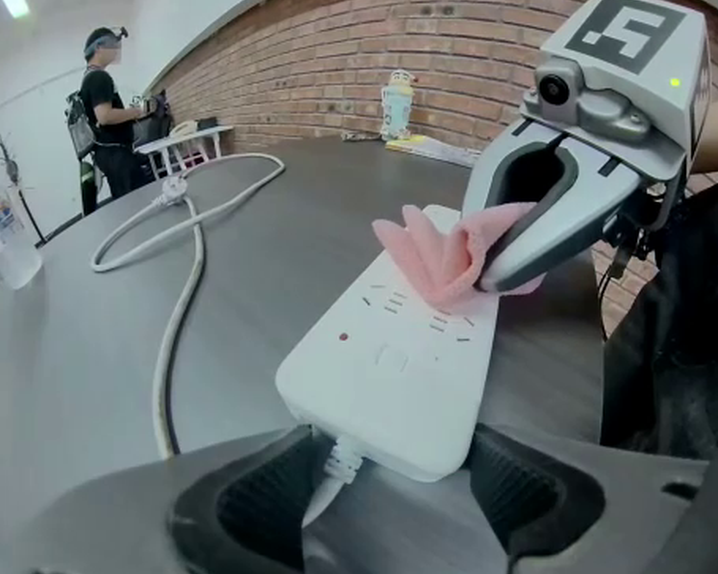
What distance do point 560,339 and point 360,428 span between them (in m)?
0.16

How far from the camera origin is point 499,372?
0.400 feet

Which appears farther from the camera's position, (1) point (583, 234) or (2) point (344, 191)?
(2) point (344, 191)

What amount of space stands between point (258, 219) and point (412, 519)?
0.974ft

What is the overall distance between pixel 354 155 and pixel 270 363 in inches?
21.08

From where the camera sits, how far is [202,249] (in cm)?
21.4

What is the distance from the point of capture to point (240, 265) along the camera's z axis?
0.660ft

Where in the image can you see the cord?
(179,306)

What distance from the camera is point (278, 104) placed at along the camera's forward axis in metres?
1.11

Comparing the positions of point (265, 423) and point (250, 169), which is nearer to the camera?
point (265, 423)

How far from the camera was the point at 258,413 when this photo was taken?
0.11m

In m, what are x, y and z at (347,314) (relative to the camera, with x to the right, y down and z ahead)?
(-0.006, 0.014, 0.119)

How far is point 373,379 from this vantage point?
93 mm

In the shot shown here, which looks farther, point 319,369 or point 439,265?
point 439,265

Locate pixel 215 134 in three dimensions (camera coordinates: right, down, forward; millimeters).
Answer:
(-1029, -1084, 1465)

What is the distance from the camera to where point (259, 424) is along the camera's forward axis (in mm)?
103

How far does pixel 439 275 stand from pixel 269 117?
1542 mm

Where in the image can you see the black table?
(60, 385)

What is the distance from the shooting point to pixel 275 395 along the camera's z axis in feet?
0.38

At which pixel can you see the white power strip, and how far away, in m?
(395,361), 0.099 m
